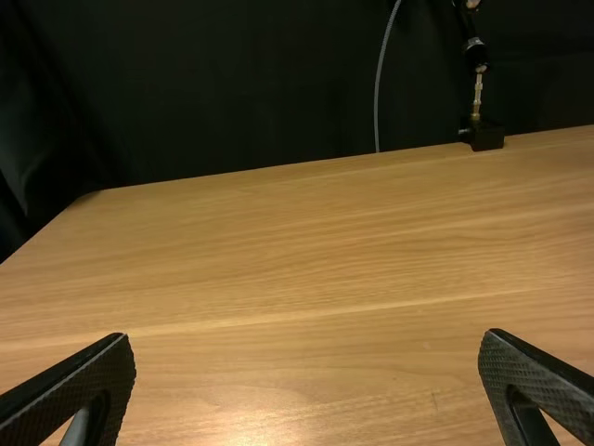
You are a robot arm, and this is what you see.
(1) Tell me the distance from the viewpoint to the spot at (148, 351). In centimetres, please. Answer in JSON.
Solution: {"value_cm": 29.9}
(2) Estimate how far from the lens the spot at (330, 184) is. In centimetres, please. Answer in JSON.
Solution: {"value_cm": 52.6}
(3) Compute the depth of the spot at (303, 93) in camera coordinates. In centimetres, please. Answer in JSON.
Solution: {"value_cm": 63.9}
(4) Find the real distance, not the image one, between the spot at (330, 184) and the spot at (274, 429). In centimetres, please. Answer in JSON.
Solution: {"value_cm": 35.6}
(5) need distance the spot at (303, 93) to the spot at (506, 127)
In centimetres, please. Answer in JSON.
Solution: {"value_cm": 37.2}
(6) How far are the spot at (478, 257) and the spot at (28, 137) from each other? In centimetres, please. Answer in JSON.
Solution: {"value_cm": 63.8}
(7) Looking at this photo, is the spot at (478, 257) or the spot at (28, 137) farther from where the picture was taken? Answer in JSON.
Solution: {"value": "spot at (28, 137)"}
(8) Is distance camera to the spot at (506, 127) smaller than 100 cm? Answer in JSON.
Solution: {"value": true}
